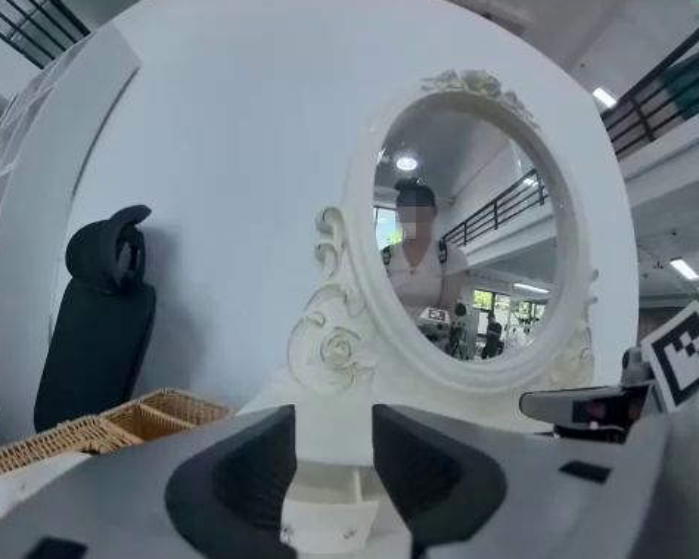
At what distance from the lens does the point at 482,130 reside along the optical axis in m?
0.44

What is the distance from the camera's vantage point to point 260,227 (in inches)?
16.16

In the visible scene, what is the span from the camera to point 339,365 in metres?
0.34

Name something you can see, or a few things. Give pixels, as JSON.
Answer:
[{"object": "small drawer", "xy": [331, 505]}]

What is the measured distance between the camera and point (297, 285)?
1.304 ft

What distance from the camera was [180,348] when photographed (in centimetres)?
38.0

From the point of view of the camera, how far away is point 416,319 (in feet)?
1.24

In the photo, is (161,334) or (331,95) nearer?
(161,334)

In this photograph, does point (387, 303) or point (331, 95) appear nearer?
point (387, 303)

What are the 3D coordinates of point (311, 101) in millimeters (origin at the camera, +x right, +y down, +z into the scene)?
(-79, -415, 438)

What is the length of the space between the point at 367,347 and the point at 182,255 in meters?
0.43

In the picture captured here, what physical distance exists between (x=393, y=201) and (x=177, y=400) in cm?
49.2

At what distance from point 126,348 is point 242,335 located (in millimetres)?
205

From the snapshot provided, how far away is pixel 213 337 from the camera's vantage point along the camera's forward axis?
38.7cm

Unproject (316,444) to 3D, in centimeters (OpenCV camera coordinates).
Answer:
(-3.8, 20.0, 22.7)

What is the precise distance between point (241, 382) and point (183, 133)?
63.7 centimetres

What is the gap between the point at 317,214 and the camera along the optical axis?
1.218ft
